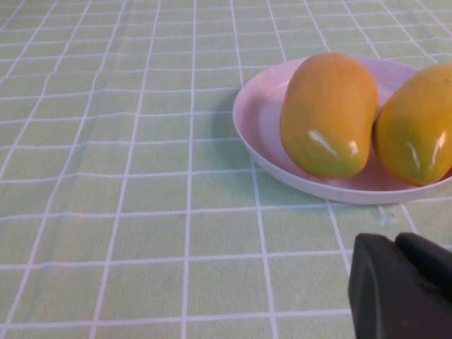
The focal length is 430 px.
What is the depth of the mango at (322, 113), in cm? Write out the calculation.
Real size ≈ 6.4 cm
Endpoints: (281, 106), (372, 123)
Size in pixels = √((372 − 281)² + (123 − 106)²) = 93 px
Distance from the camera = focal length × real size ÷ size in pixels = 430 × 6.4 ÷ 93 = 29.6 cm
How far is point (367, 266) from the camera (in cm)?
9.7
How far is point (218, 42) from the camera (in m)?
0.481
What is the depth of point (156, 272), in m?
0.255
